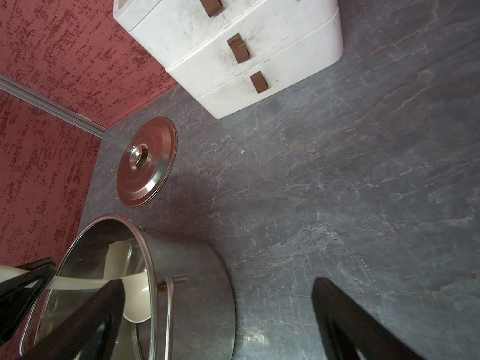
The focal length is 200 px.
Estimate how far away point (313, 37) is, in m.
0.301
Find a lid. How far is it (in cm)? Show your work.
Location: (147, 159)
Endpoints: (123, 203), (171, 121)
Apparent size = √((171 - 123)² + (203 - 121)²) = 95 px
Real size ≈ 25.9 cm
Distance from the camera = focal length · real size / apparent size = 200 · 25.9 / 95 = 54.5 cm
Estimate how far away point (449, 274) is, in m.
0.203
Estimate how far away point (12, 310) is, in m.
0.226
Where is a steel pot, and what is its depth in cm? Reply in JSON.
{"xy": [191, 293], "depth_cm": 24.6}
